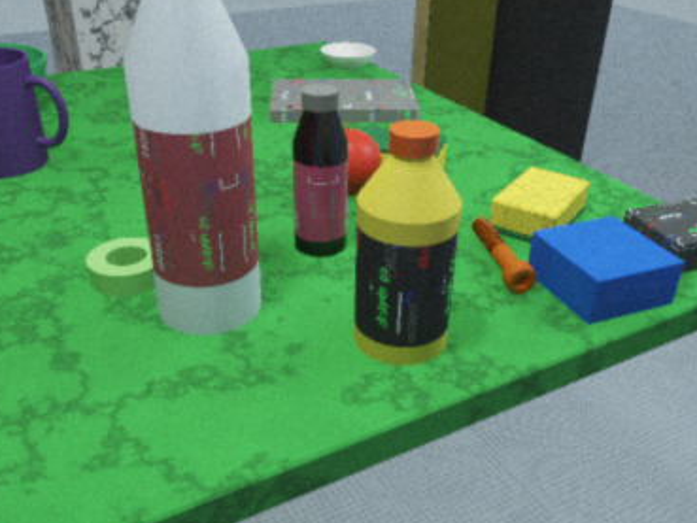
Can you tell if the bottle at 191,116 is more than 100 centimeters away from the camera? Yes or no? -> no
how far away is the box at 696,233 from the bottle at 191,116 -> ~42.2 centimeters
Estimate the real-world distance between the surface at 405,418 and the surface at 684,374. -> ~156.2 centimeters
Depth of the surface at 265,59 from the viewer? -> ~114.5 centimeters
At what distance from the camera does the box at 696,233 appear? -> ~60.5 centimeters
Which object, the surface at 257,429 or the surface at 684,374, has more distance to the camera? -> the surface at 684,374
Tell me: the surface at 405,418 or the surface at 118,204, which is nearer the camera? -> the surface at 405,418
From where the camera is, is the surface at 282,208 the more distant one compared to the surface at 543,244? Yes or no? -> yes
